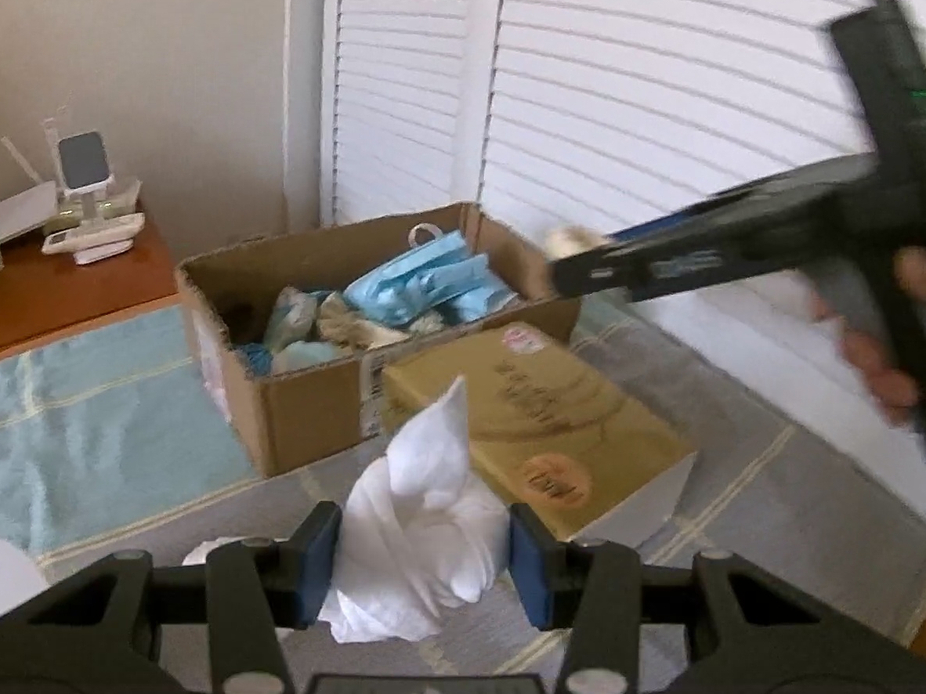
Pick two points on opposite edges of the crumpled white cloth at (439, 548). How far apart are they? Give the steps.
Real size ≈ 4.1 cm
Edges: (363, 472), (484, 593)
Size in the image = √((484 − 363)² + (593 − 472)²) = 171 px
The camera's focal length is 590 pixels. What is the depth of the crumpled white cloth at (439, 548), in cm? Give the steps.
Distance from the camera = focal length × real size / size in the image = 590 × 4.1 / 171 = 14.1 cm
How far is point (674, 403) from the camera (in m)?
0.360
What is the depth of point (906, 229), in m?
0.126
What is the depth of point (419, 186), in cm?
75.1
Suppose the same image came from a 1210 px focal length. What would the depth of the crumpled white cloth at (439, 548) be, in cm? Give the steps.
Distance from the camera = focal length × real size / size in the image = 1210 × 4.1 / 171 = 29.0 cm
